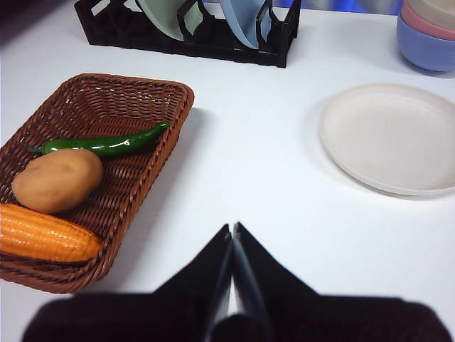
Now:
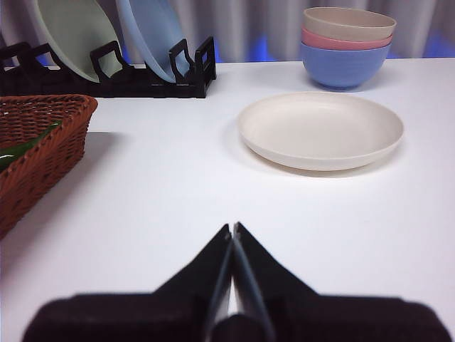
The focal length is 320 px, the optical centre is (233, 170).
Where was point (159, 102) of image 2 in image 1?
[240, 68]
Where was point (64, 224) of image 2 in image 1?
[173, 213]
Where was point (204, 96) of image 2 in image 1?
[285, 65]
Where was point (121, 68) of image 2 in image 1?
[201, 18]
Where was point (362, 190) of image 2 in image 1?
[426, 218]
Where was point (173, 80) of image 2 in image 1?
[256, 47]
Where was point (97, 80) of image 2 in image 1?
[182, 39]
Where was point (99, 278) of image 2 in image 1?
hidden
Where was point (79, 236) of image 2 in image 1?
[186, 227]
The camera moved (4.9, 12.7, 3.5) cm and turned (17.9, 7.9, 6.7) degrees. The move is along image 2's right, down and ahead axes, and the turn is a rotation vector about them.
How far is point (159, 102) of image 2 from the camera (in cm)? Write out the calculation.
In image 1: (240, 68)
Lens distortion: small
Corrected for the turn = (240, 68) rotated by (-17.9, -7.9, -6.7) degrees = (190, 173)
Disparity in y = 173 − 102 = 71 px
Pixels from centre = 173 − 170 = 3 px
Depth = (focal length × move down − pixels from centre × move ahead) ÷ disparity = (320 × 12.7 − 3 × 3.5) ÷ 71 = (4064 − 10.5) ÷ 71 = 4053.5 ÷ 71 = 57.1 cm
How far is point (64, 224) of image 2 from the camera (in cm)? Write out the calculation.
In image 1: (173, 213)
Lens distortion: small
Corrected for the turn = (173, 213) rotated by (-17.9, -7.9, -6.7) degrees = (129, 338)
Disparity in y = 338 − 224 = 114 px
Pixels from centre = 338 − 170 = 168 px
Depth = (focal length × move down − pixels from centre × move ahead) ÷ disparity = (320 × 12.7 − 168 × 3.5) ÷ 114 = (4064 − 588) ÷ 114 = 3476 ÷ 114 = 30.5 cm
